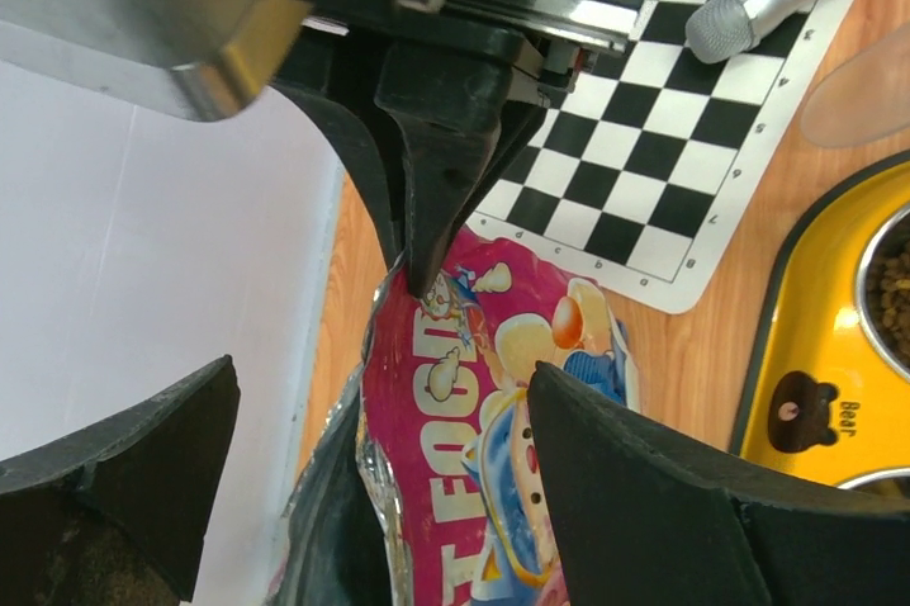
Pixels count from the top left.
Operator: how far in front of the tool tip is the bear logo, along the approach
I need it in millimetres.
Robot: ~71 millimetres
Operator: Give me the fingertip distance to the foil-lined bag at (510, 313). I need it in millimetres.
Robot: ~114 millimetres
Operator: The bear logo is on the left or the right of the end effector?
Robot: right
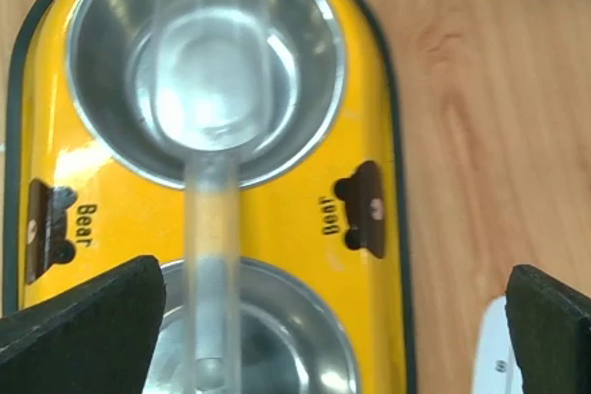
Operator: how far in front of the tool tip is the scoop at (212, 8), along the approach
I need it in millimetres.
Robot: ~216 millimetres
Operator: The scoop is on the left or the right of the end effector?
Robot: left
